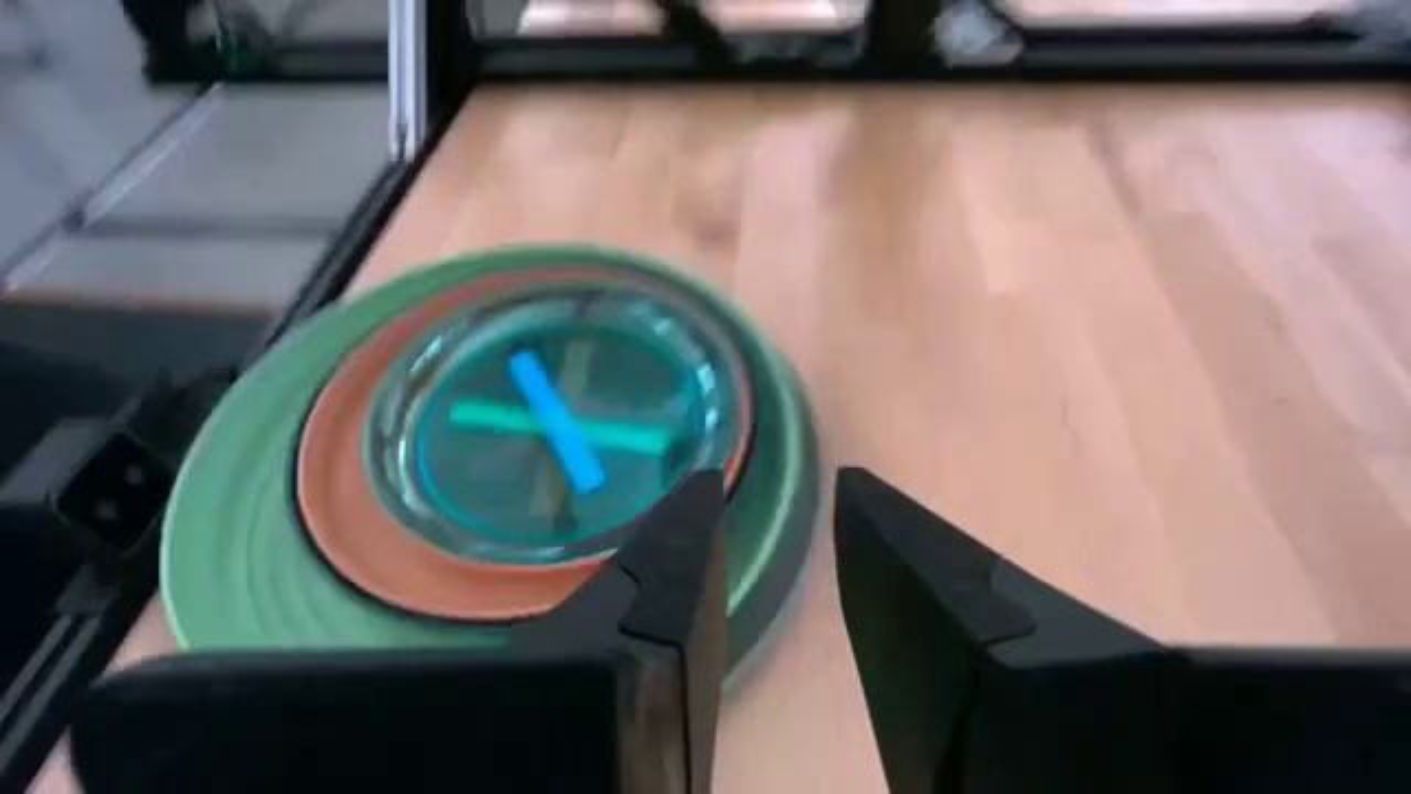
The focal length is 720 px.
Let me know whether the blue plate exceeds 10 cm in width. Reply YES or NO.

YES

